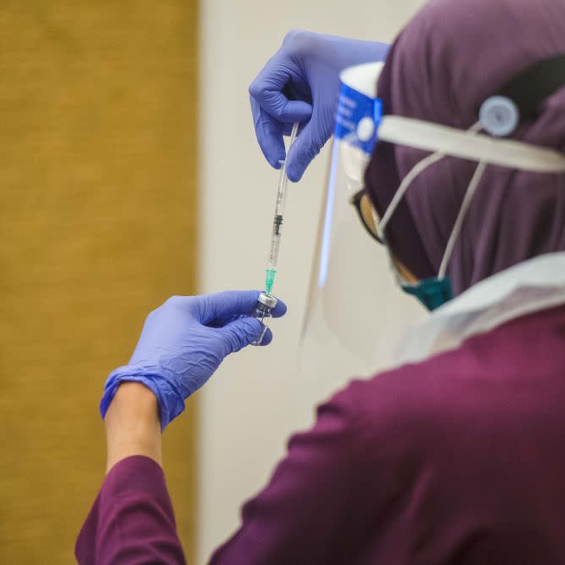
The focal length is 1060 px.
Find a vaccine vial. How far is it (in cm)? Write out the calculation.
Location: (264, 313)
Opposite edges: (258, 344), (267, 293)
Apparent size = √((267 − 258)² + (344 − 293)²) = 52 px
Physical size ≈ 4.8 cm
Distance = focal length × physical size / apparent size = 1060 × 4.8 / 52 = 97.8 cm
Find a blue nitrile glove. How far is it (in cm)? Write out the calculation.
Location: (189, 346)
Opposite edges: (99, 411), (259, 293)
Apparent size = √((259 − 99)² + (411 − 293)²) = 199 px
Physical size ≈ 17.0 cm
Distance = focal length × physical size / apparent size = 1060 × 17.0 / 199 = 90.6 cm
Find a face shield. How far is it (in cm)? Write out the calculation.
Location: (355, 228)
Opposite edges: (299, 363), (562, 55)
Apparent size = √((562 − 299)² + (363 − 55)²) = 405 px
Physical size ≈ 30.1 cm
Distance = focal length × physical size / apparent size = 1060 × 30.1 / 405 = 78.8 cm
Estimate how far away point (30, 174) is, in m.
1.141
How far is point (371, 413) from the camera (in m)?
0.645
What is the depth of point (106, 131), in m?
1.146
